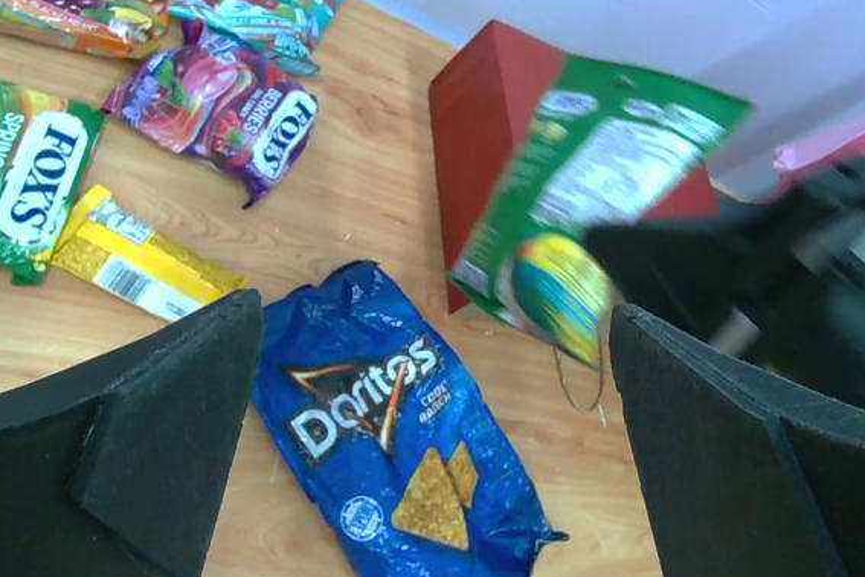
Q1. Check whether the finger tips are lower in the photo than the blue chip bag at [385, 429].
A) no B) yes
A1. A) no

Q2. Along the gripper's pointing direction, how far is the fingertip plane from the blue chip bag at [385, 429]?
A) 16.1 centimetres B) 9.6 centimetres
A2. B) 9.6 centimetres

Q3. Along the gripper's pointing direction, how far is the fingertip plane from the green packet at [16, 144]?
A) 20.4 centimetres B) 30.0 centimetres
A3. A) 20.4 centimetres

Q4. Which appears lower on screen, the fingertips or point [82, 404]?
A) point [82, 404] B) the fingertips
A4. A) point [82, 404]

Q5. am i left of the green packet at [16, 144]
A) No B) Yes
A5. A) No

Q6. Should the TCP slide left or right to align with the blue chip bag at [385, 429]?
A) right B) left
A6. B) left

